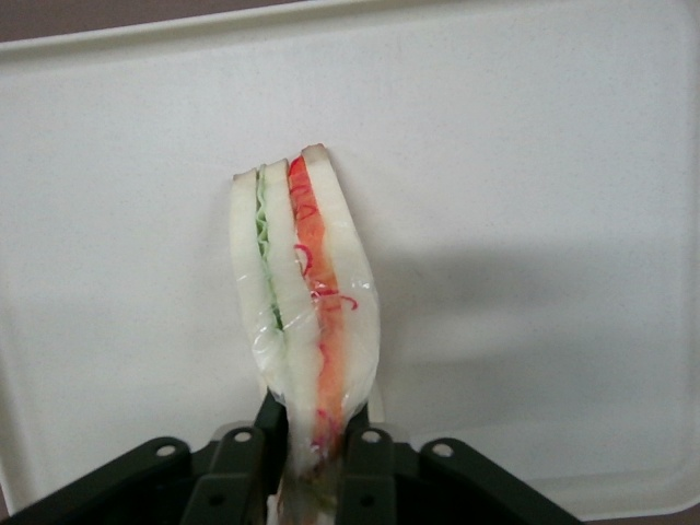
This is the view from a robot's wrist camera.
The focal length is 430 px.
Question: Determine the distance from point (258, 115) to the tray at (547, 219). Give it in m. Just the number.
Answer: 0.147

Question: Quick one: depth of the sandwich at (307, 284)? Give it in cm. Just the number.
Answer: 15.2

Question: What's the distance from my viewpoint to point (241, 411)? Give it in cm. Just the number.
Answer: 22.6

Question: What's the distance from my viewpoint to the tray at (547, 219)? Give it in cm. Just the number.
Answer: 20.5

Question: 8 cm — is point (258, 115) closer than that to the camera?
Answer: no

